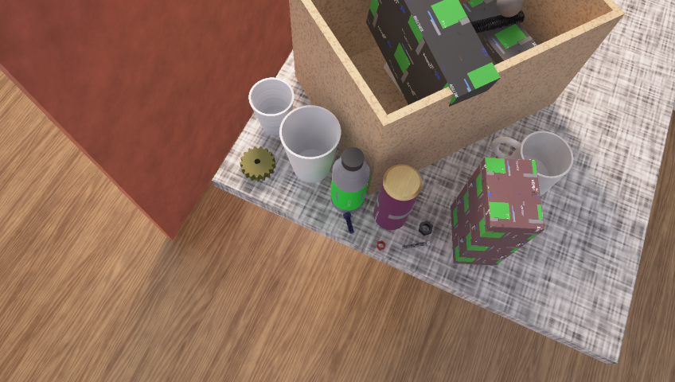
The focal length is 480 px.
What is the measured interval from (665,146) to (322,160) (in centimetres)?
153.9

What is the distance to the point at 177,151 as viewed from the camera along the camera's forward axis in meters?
1.302

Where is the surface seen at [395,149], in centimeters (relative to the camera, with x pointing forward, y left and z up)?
(66.0, -7.9, 5.7)

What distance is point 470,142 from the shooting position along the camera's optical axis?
810 mm

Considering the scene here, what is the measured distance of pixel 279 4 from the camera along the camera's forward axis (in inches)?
60.37

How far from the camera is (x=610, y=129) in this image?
0.839 metres

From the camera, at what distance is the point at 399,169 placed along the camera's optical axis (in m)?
0.648

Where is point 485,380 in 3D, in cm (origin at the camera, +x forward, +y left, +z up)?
(137.6, -42.2, -53.8)

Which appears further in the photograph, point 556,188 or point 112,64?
point 112,64

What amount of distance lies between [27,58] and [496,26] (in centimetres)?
73.1

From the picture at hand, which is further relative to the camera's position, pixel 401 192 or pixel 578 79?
pixel 578 79

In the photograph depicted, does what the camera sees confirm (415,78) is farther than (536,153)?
No

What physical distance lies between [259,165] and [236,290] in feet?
2.558

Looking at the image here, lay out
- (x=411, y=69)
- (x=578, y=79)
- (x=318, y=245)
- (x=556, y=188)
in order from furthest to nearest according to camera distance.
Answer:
(x=318, y=245) > (x=578, y=79) > (x=556, y=188) > (x=411, y=69)

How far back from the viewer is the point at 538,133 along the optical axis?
0.741m

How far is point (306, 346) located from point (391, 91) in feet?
2.783

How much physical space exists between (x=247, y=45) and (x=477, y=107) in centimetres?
93.9

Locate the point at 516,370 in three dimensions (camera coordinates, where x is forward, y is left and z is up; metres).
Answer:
(1.389, -0.515, -0.515)

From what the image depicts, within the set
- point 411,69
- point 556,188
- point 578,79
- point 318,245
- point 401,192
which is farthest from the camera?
point 318,245

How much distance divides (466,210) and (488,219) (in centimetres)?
9.9

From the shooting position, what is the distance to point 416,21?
606mm

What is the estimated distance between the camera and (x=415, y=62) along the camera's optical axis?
0.661 meters

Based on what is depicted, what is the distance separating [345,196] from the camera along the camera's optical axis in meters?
0.702
